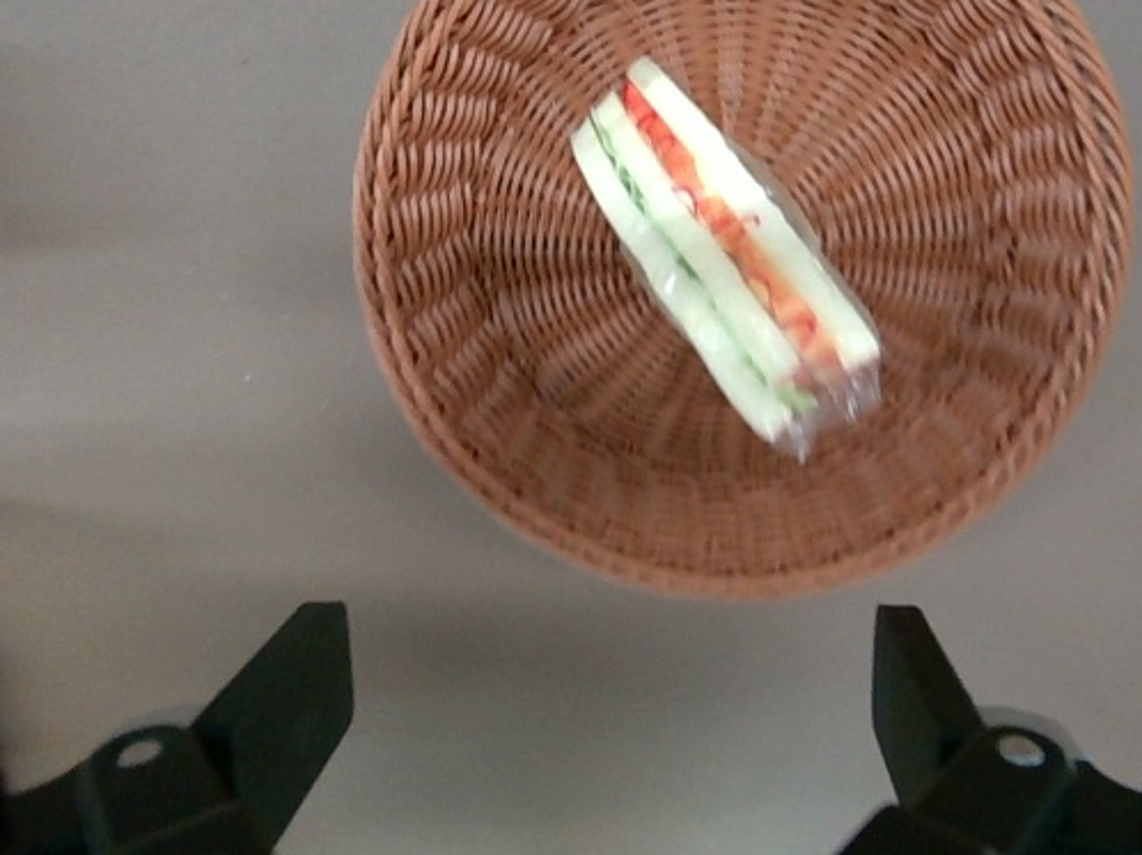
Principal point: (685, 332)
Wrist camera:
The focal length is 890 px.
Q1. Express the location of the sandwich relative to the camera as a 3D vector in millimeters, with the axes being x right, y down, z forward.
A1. [13, -19, 292]

